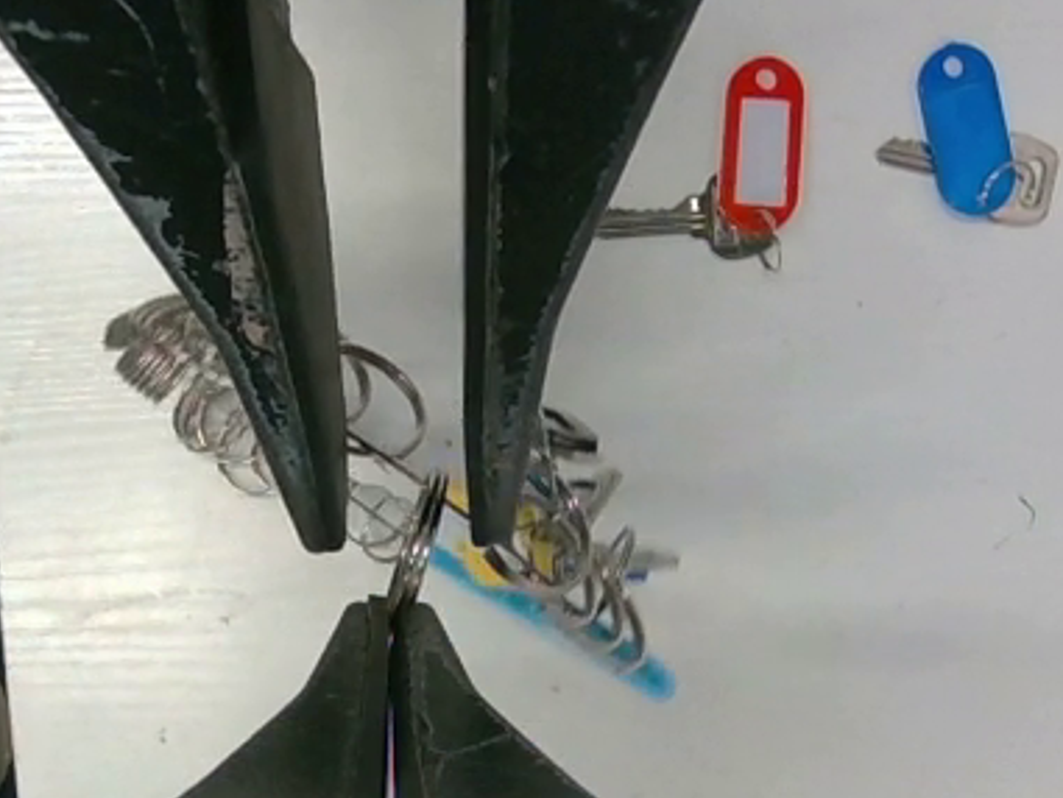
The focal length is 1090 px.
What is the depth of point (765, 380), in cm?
31.5
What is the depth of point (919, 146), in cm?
30.8
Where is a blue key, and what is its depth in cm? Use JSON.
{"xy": [955, 85], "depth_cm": 30.4}
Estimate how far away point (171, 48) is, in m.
0.080
